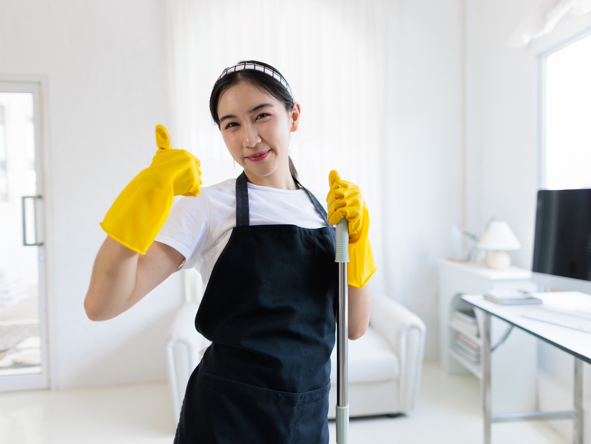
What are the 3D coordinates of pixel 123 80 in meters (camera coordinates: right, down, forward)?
(-1.20, -0.98, 2.78)

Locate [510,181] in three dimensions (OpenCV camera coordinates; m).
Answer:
(1.46, -0.27, 2.62)

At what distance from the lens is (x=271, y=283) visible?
86 centimetres

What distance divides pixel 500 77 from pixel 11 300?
3.78 metres

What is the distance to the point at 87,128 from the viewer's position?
109 inches

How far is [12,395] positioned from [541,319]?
3.27m

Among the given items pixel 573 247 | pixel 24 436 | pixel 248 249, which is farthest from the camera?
pixel 24 436

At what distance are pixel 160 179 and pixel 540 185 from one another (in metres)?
2.43

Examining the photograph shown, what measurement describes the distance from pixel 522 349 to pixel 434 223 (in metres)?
1.09

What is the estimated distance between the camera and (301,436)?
863 mm

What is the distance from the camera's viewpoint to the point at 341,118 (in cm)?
285

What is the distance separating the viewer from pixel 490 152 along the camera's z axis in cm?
286

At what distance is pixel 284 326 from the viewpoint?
0.84 m

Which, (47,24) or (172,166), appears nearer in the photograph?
(172,166)

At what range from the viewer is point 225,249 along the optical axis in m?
0.86

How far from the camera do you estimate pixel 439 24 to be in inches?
116

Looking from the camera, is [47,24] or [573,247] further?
[47,24]

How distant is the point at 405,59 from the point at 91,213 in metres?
2.54

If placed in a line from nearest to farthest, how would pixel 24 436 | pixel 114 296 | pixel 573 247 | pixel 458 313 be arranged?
pixel 114 296 → pixel 573 247 → pixel 24 436 → pixel 458 313

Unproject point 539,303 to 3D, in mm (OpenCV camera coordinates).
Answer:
(1113, 369, 1762)

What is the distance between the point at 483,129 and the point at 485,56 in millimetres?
533

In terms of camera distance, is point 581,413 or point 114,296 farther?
point 581,413

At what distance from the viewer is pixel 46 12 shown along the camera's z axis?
8.85ft
